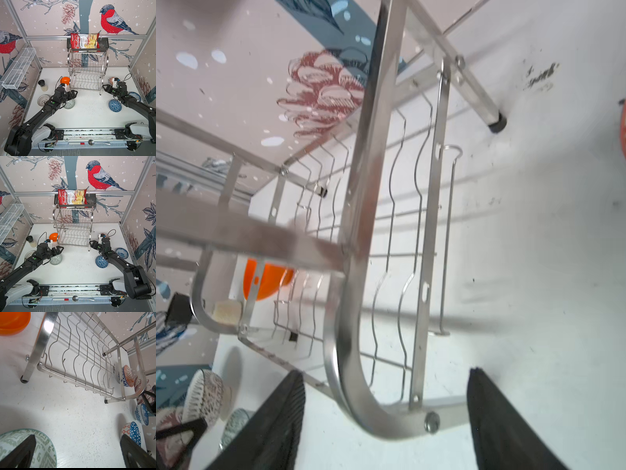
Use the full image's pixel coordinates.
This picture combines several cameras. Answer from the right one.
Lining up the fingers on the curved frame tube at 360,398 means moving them 1.0 cm to the left and 2.3 cm down.
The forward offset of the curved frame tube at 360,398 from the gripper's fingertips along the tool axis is 0.9 cm.
